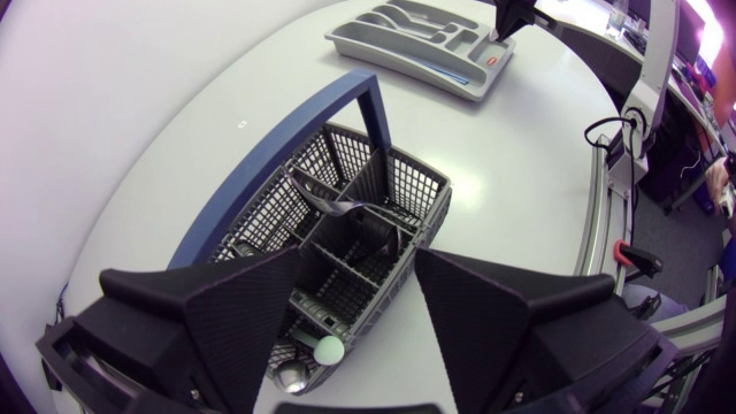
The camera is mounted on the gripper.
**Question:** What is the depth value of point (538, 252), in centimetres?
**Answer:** Around 27.4 centimetres.

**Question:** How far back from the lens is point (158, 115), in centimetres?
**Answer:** Around 51.6 centimetres.

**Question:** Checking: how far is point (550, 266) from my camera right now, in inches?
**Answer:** Around 10.3 inches.

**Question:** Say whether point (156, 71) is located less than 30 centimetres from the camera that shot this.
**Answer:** No.

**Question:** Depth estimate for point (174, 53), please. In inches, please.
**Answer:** Around 18.6 inches.

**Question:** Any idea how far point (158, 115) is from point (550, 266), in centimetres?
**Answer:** Around 86.3 centimetres.

